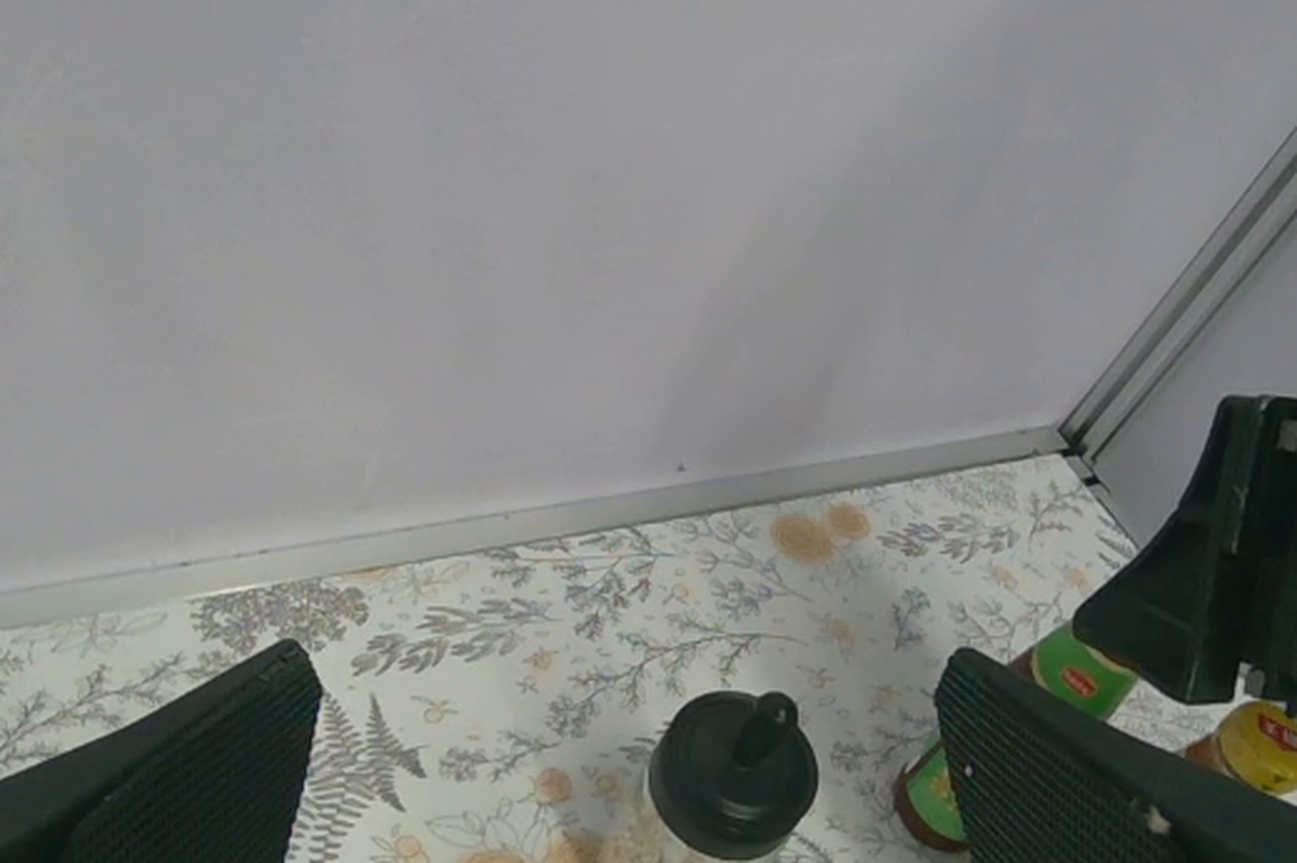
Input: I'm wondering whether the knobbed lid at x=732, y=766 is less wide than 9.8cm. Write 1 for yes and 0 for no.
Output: 1
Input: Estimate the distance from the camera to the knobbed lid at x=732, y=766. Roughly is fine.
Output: 40cm
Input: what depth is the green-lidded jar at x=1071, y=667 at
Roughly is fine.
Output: 44cm
